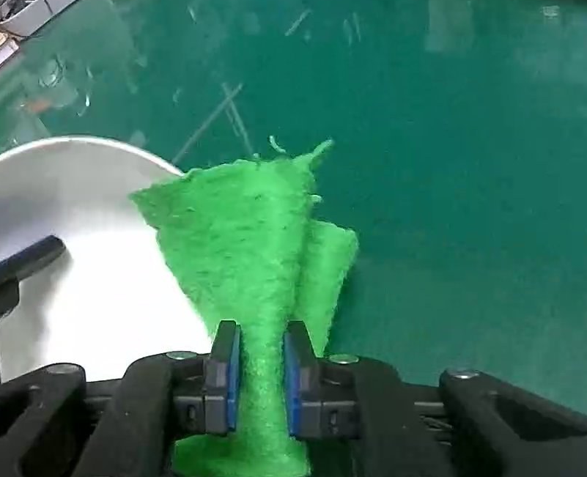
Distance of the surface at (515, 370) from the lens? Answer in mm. 172 mm
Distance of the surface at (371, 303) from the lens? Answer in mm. 202 mm
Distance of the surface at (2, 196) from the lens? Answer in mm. 164 mm
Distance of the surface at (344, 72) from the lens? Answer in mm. 293 mm
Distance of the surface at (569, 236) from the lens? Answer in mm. 196 mm
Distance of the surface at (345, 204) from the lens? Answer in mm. 235 mm
